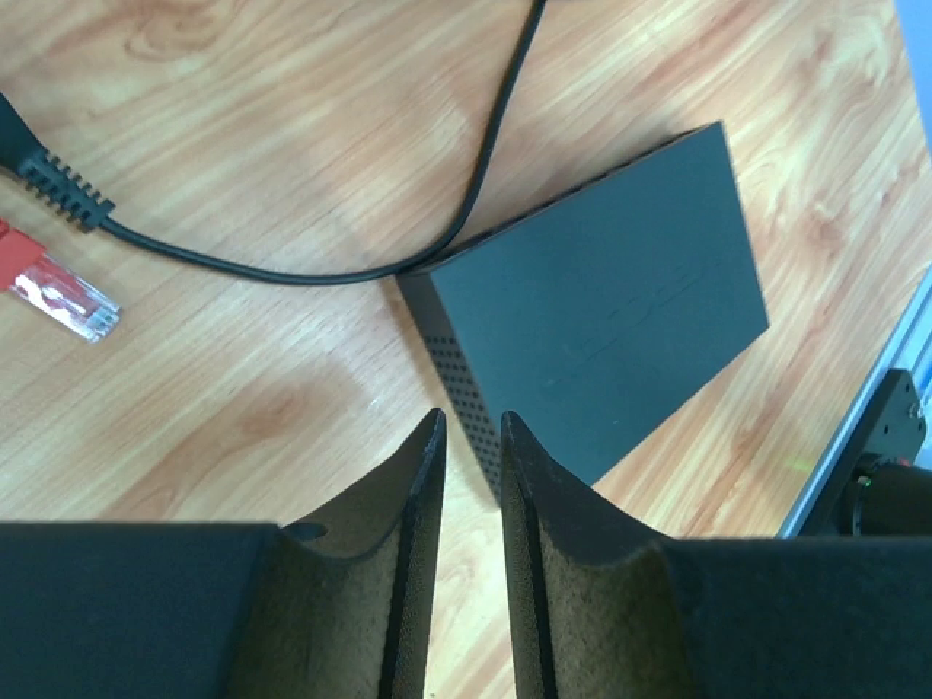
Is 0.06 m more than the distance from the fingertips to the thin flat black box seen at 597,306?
nope
